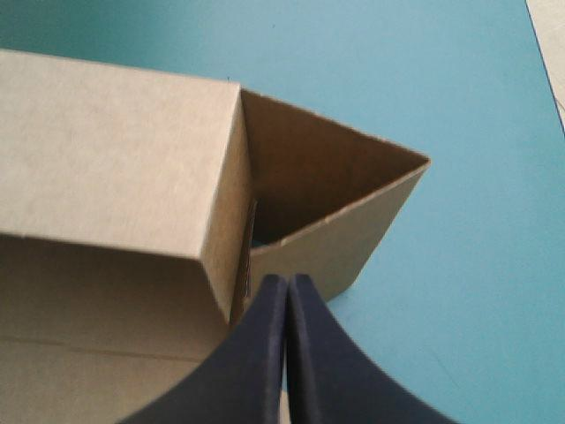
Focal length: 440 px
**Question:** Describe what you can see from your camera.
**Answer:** A brown cardboard object with folded panels and an opening sits on a blue-green surface, filling much of the left side of the view. A dark, tapered gripper part points up from the bottom edge. A strip of pale beige shows in the upper right corner.

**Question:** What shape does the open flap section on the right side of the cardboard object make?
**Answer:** It narrows to a pointed, roughly triangular wedge.

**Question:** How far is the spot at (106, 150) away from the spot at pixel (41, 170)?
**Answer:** 0.022 m

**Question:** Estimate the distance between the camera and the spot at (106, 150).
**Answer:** 0.160 m

